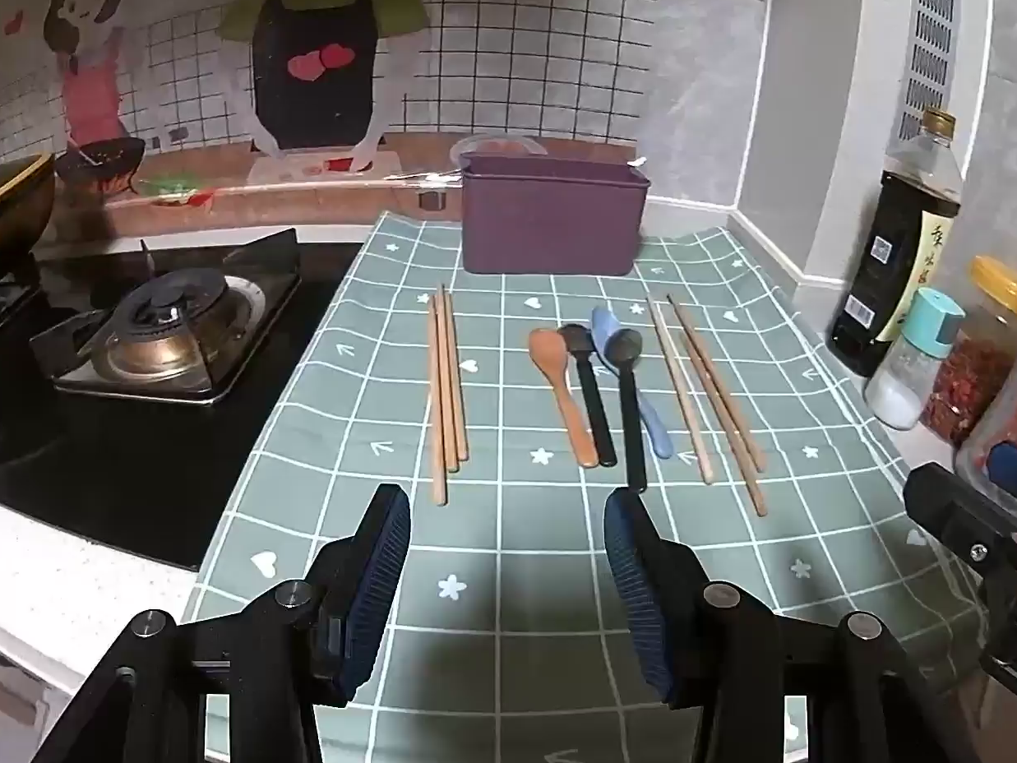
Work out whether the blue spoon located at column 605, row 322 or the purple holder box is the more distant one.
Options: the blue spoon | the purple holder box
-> the purple holder box
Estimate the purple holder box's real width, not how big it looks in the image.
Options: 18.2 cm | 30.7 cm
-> 18.2 cm
